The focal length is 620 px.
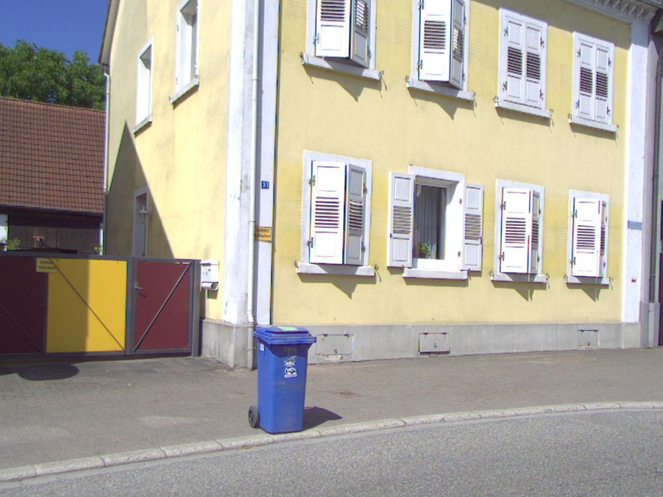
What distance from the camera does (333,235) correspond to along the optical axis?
957 centimetres

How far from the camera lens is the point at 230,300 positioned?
8852mm

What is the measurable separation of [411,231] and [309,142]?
2818 millimetres

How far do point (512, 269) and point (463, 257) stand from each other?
51.6 inches

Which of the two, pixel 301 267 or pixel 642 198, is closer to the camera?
pixel 301 267

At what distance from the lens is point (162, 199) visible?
12.0 metres

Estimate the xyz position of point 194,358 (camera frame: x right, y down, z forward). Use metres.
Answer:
(-2.12, 1.62, 9.29)

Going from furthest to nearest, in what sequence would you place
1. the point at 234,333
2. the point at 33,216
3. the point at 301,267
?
the point at 33,216, the point at 301,267, the point at 234,333

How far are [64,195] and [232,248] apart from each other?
21.2m

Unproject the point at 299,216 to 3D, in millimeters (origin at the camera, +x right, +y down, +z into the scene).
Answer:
(-505, -476, 9517)

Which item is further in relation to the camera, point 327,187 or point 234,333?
point 327,187

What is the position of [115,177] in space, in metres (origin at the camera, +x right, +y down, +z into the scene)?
(-5.51, -1.74, 15.47)

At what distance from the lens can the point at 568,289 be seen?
12876mm

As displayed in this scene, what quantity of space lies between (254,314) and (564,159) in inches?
294

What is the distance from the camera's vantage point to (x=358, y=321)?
394 inches

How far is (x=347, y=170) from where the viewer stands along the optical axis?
9.81 m

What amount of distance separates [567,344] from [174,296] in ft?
26.0

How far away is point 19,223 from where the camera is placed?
25.9 meters

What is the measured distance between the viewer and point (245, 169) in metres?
8.96

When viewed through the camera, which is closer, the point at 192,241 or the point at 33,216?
the point at 192,241

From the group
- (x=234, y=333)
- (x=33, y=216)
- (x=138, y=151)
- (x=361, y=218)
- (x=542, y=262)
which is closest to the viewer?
(x=234, y=333)

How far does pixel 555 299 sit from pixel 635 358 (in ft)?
6.01

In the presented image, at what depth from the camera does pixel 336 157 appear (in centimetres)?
989
